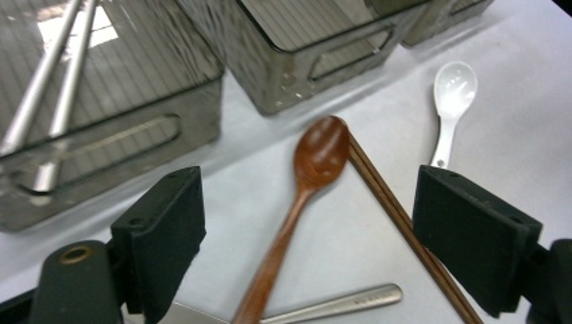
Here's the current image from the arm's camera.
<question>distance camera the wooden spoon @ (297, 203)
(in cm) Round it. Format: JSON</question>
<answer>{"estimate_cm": 21}</answer>
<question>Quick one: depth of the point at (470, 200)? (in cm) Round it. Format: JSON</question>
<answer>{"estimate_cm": 8}</answer>
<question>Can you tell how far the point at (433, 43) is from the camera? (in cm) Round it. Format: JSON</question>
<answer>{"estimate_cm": 32}</answer>
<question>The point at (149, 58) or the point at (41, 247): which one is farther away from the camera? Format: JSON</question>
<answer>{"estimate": "point at (149, 58)"}</answer>
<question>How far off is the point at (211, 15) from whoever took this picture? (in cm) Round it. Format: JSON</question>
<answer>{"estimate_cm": 24}</answer>
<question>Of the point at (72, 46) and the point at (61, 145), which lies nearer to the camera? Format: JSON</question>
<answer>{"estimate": "point at (61, 145)"}</answer>
